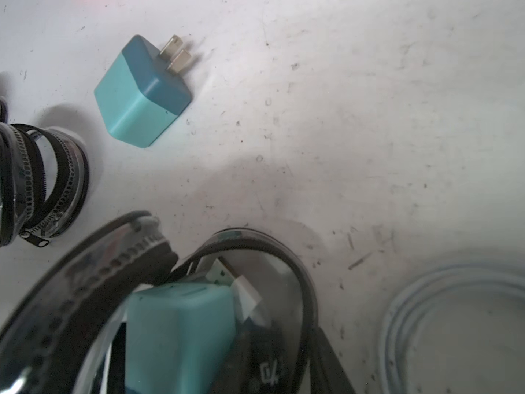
Input: Splitting the photo down the middle, which half would be wrong to throw away if the teal adapter at 177,344 is needed, left or right?
Output: Left
Input: To grab the loose adapter at 144,92, should the gripper head left or right in the camera's view?
Output: Left
Input: Would the NumPy slice img[:, img.shape[1] // 2:] include the teal adapter at 177,344?
Output: No
